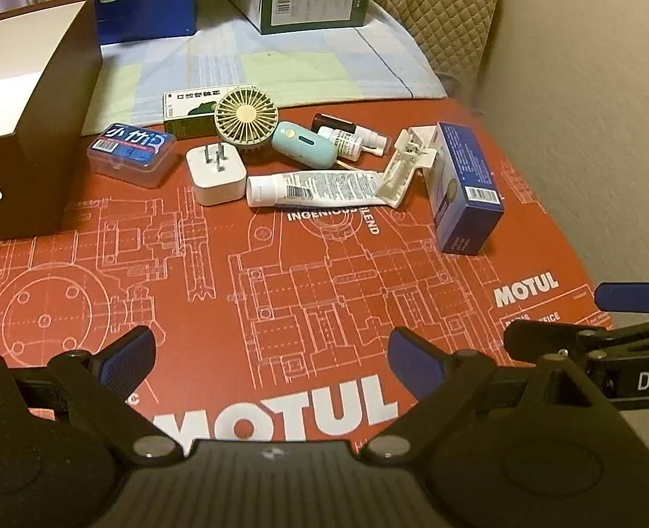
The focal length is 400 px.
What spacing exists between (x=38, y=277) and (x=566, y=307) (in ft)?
1.62

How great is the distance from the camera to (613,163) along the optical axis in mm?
710

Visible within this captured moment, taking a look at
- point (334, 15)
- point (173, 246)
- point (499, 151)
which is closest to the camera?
point (173, 246)

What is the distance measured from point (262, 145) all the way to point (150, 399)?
0.26 m

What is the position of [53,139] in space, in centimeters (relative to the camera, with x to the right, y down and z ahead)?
(-24.8, -11.3, 29.4)

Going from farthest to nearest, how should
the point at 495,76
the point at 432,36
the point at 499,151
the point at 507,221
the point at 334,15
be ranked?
the point at 495,76 → the point at 432,36 → the point at 334,15 → the point at 499,151 → the point at 507,221

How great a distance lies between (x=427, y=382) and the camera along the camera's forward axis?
111 mm

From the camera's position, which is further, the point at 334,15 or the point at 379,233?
the point at 334,15

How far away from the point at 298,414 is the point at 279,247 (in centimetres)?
14.4

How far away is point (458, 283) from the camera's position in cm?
34.9

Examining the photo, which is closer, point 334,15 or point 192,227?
point 192,227

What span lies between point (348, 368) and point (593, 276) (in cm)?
84.4

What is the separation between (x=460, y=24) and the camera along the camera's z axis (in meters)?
0.83

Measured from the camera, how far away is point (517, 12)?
810 millimetres

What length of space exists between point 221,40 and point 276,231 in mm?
390

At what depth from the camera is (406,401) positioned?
27.9 centimetres

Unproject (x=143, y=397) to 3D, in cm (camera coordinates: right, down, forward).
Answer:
(-12.3, 9.5, 24.8)

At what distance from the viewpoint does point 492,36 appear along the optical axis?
0.92m

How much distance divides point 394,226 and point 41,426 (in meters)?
0.35

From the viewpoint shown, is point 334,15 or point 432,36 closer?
point 334,15

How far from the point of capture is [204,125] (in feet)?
1.31

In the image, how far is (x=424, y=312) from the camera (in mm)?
326

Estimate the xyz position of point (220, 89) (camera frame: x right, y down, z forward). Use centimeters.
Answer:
(-11.6, -19.9, 41.7)
